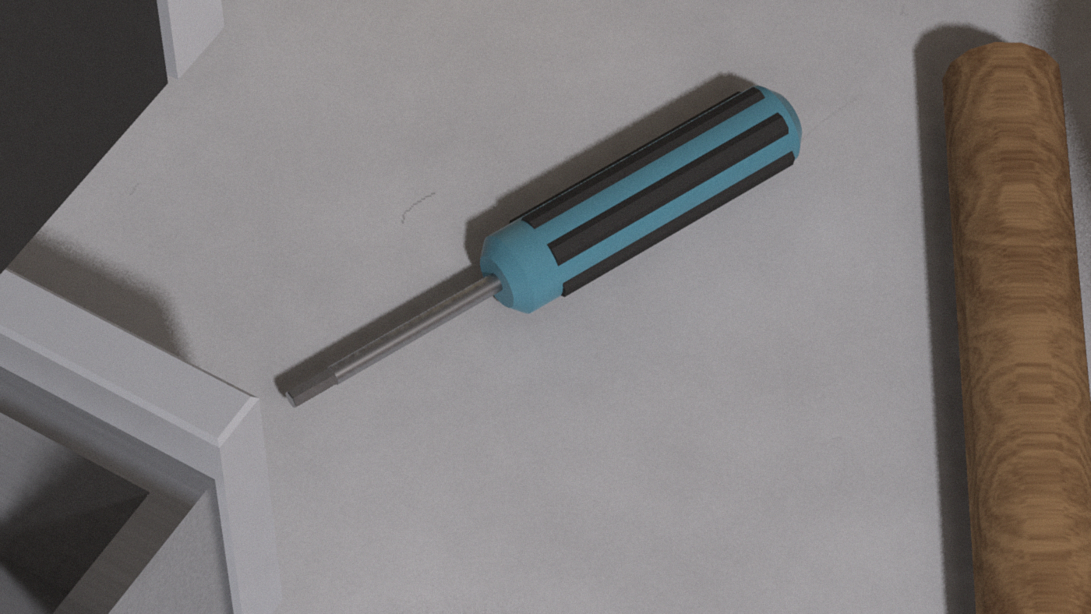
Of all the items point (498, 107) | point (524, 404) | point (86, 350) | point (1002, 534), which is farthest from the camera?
point (498, 107)

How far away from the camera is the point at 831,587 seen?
2.100ft

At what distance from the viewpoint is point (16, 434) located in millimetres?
586

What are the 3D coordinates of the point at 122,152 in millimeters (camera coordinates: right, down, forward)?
(-89, -33, 702)

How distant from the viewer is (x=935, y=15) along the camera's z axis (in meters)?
0.726

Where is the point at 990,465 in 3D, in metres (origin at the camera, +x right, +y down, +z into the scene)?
(0.084, 0.030, 0.631)

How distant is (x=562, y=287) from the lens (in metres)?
0.670

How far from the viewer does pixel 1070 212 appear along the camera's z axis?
0.669 metres

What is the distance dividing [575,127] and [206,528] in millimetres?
161

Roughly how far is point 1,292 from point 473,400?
4.63 inches

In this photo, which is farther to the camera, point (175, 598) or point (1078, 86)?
point (1078, 86)

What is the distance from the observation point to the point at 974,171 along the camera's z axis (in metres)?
0.672

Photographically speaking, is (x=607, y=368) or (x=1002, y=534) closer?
(x=1002, y=534)

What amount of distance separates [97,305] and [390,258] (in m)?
0.061

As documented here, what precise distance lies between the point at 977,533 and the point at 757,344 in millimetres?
70

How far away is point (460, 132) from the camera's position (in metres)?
0.706

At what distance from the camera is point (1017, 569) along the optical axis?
614 millimetres
